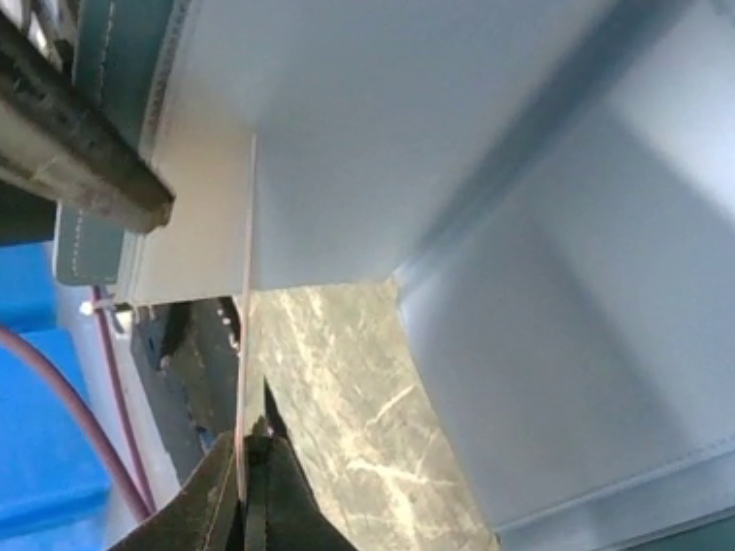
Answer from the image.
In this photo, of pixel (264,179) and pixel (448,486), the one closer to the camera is pixel (264,179).
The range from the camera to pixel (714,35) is 11.6 cm.
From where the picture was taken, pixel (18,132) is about 10.8 cm away.
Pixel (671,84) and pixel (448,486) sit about 10.6 cm from each other.
